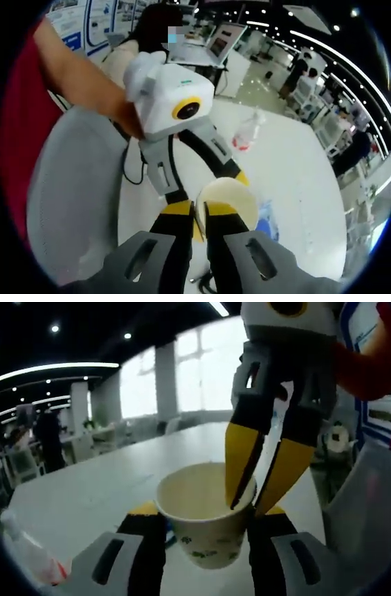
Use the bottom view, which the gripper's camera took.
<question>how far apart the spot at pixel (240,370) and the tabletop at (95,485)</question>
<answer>~60.6 cm</answer>
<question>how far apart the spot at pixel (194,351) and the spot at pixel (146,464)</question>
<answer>~266.1 cm</answer>
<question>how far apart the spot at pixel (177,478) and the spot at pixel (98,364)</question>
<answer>~449.1 cm</answer>
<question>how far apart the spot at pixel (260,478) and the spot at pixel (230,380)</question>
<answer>~224.4 cm</answer>
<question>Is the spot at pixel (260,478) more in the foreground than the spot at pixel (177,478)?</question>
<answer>no</answer>
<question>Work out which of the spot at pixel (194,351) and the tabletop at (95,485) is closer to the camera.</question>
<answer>the tabletop at (95,485)</answer>
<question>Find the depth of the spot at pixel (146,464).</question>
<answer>~67.3 cm</answer>
